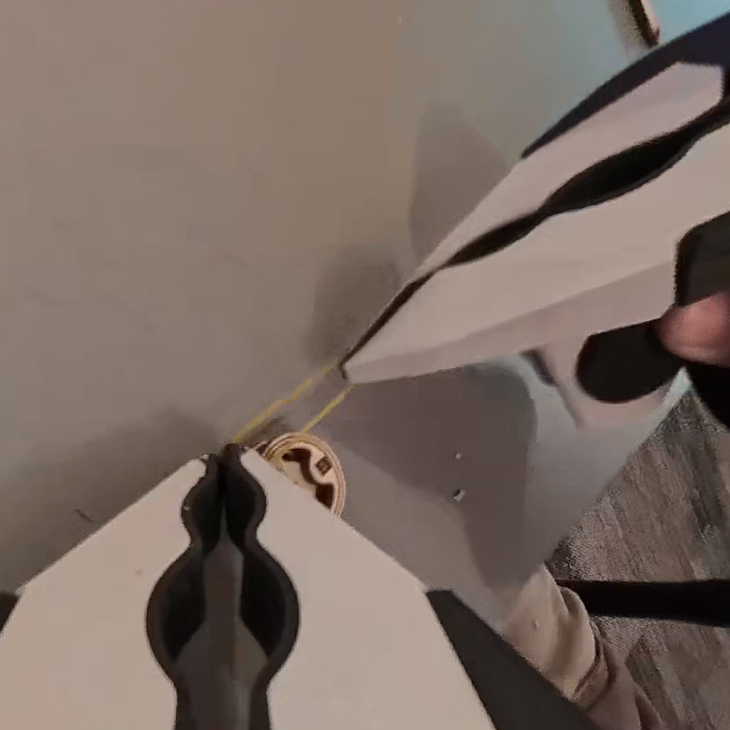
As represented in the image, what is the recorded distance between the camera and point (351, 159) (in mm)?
205

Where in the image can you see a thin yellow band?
(287, 417)

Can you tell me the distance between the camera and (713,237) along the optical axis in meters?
0.146

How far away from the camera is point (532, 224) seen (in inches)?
6.89

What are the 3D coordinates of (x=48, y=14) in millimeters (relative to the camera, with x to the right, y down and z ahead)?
(-66, -68, 152)

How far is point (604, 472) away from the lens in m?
0.261

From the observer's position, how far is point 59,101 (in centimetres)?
14.9

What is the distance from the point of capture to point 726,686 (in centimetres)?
173.7

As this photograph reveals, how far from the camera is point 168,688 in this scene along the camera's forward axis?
7.2 centimetres

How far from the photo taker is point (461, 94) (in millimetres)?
244

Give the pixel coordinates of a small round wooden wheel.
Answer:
(309, 473)
